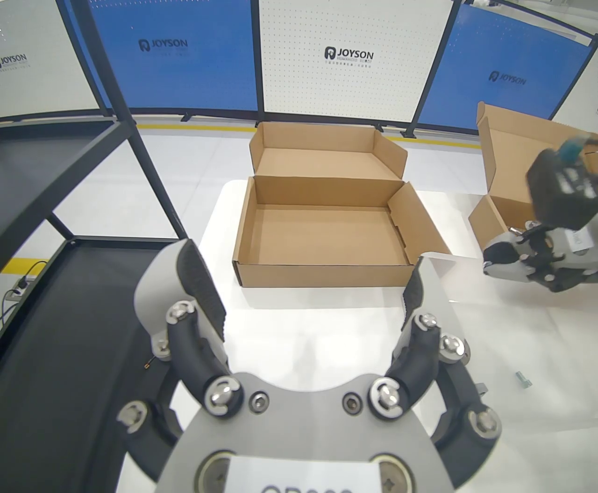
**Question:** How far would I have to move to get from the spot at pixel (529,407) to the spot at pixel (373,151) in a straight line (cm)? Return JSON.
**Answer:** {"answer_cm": 59}

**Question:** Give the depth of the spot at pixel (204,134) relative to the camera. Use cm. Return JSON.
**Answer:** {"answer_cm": 191}

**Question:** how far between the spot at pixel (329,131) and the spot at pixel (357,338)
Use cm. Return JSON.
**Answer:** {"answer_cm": 51}

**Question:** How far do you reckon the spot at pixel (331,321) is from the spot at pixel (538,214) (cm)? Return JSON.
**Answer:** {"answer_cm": 25}

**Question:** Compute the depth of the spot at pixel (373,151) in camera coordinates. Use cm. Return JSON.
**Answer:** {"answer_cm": 60}

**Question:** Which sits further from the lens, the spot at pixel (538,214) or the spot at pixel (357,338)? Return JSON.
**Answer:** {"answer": "spot at pixel (357,338)"}

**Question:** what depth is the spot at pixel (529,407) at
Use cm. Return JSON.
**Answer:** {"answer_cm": 26}

